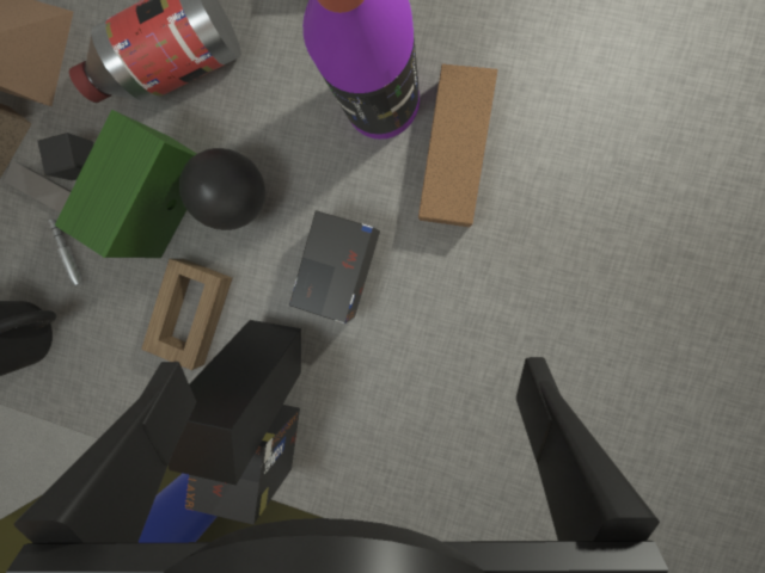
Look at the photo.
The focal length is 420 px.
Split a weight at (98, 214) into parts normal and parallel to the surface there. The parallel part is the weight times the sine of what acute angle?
0°
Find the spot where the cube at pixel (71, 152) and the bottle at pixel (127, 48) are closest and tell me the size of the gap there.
36 millimeters
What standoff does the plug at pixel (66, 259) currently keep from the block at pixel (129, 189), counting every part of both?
52 millimeters
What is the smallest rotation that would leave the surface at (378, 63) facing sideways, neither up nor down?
30°
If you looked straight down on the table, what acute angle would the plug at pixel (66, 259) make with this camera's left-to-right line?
68°
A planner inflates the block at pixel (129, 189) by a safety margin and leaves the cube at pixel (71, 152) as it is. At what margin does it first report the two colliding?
42 millimeters
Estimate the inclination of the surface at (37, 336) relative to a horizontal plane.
84°
